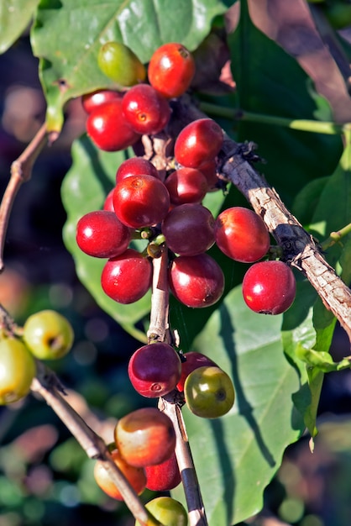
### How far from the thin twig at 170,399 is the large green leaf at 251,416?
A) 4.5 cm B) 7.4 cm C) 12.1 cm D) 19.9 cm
B) 7.4 cm

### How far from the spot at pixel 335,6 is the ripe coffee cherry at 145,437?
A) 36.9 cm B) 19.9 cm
B) 19.9 cm

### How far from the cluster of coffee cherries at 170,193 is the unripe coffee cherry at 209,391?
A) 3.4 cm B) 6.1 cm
B) 6.1 cm

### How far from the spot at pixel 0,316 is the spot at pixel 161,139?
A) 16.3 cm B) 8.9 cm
B) 8.9 cm

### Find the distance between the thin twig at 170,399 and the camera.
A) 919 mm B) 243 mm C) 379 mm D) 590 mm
B) 243 mm

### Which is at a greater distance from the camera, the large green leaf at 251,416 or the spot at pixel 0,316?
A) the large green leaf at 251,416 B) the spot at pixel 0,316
A) the large green leaf at 251,416

